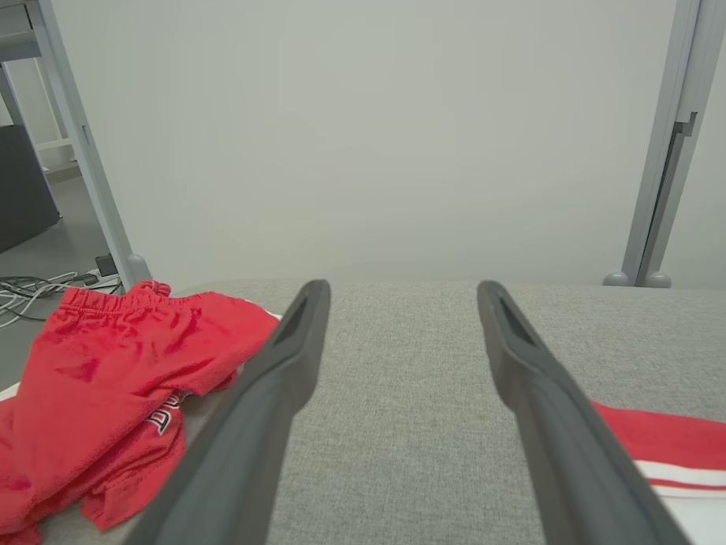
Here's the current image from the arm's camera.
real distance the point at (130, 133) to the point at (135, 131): 0.016 m
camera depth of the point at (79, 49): 0.711 m
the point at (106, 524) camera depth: 0.203 m
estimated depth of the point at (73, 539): 0.204 m
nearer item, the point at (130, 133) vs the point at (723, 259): the point at (723, 259)
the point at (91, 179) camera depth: 0.871 m
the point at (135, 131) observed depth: 0.759 m
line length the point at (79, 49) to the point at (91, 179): 0.262 m
